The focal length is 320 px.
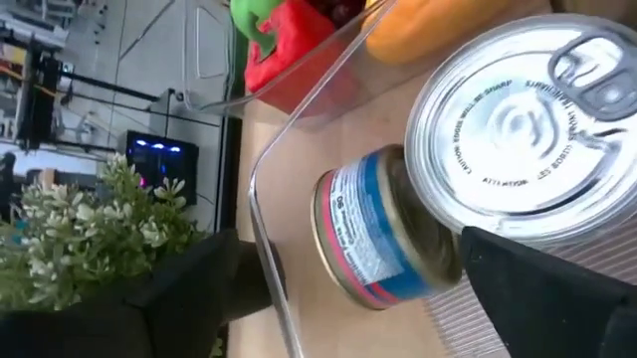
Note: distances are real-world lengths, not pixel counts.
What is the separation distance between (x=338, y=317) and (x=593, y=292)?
19.9 cm

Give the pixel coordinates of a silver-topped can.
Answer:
[518,118]

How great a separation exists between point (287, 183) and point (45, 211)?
167 millimetres

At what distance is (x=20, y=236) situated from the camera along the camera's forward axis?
16.7cm

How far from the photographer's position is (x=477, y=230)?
10.1 cm

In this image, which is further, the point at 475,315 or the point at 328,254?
the point at 475,315

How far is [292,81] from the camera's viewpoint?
23.1 cm

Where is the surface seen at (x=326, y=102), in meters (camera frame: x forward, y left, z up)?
(0.262, -0.005, 0.064)

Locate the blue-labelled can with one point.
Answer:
(383,244)

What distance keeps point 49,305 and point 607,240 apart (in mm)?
266

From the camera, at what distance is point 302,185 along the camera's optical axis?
0.276m

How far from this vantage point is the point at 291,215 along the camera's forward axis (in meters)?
0.282

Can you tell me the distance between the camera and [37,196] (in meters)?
0.174

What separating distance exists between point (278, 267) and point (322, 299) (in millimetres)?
59

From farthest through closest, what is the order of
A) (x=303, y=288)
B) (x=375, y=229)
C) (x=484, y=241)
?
(x=303, y=288), (x=375, y=229), (x=484, y=241)

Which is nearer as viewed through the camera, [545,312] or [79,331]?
[79,331]

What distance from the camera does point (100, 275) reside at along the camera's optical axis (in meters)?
0.174

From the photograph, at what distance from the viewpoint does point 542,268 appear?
0.073 meters

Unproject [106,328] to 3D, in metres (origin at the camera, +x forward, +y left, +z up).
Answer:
(0.049, 0.033, -0.023)
